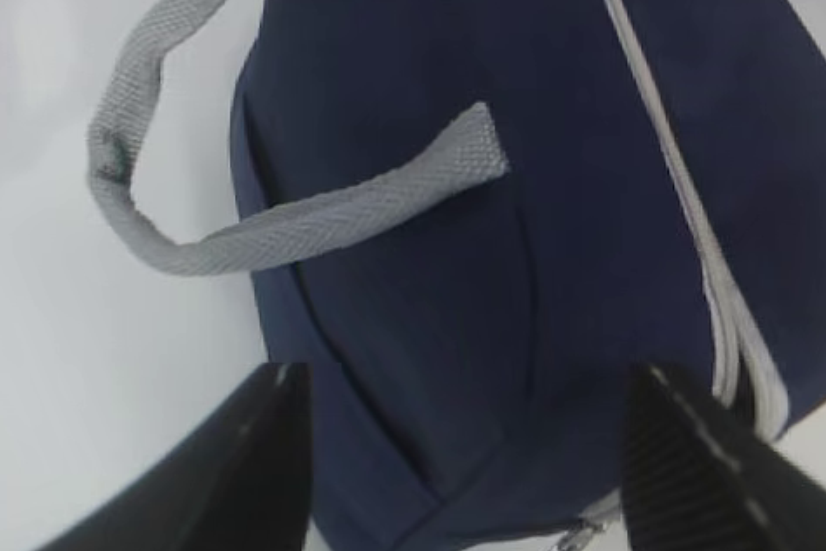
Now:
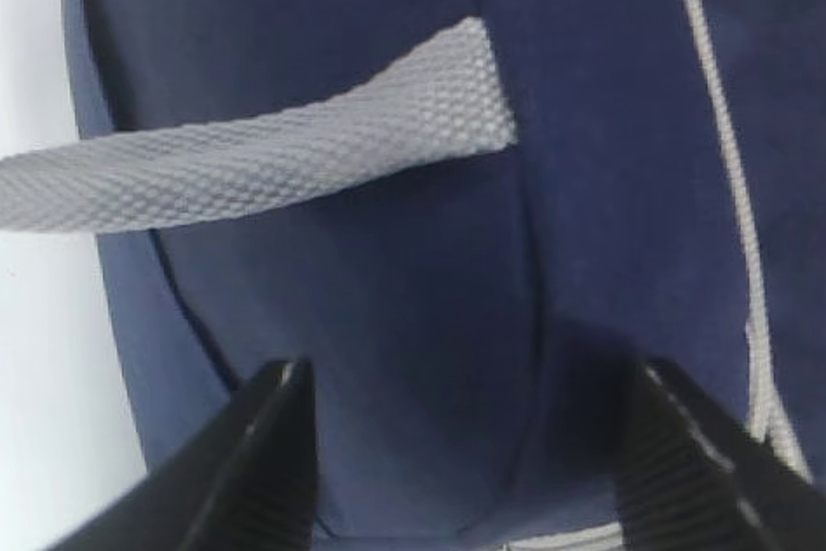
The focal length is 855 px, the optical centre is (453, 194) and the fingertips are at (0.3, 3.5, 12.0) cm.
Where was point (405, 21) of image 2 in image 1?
[439, 111]
